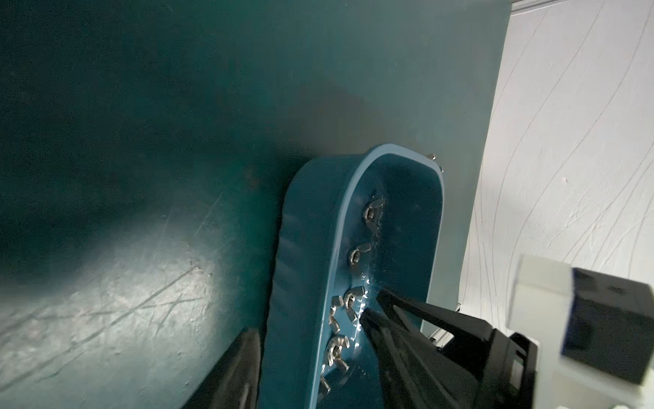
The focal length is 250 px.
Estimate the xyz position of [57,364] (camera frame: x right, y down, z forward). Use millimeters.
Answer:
(-114, 63, 102)

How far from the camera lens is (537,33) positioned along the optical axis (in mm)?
574

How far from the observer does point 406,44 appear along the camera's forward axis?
0.267 metres

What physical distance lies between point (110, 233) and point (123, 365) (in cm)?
6.4

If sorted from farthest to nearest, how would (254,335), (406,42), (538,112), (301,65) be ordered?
(538,112), (406,42), (301,65), (254,335)

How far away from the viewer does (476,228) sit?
0.656 meters

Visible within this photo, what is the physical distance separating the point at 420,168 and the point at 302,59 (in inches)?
4.66

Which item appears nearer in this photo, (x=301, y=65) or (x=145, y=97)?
(x=145, y=97)

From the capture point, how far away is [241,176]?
0.151 metres

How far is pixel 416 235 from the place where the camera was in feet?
0.835

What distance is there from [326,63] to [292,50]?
3.4 cm

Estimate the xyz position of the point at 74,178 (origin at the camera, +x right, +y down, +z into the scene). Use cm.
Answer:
(-10.1, -1.0, 9.7)

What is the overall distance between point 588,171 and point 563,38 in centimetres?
27.6

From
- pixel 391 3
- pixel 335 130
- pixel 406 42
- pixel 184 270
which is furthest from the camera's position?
pixel 406 42

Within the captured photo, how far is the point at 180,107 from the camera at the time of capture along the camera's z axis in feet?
0.397

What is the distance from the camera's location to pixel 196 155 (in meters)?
0.130

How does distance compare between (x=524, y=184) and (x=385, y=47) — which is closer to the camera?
(x=385, y=47)

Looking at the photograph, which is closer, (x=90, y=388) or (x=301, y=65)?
(x=90, y=388)

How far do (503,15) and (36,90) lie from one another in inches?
29.90

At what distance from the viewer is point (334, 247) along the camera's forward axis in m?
0.127

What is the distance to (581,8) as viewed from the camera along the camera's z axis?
1.752ft

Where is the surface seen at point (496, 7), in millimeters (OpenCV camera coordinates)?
(339, -368, 505)

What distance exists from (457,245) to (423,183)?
40.3 centimetres
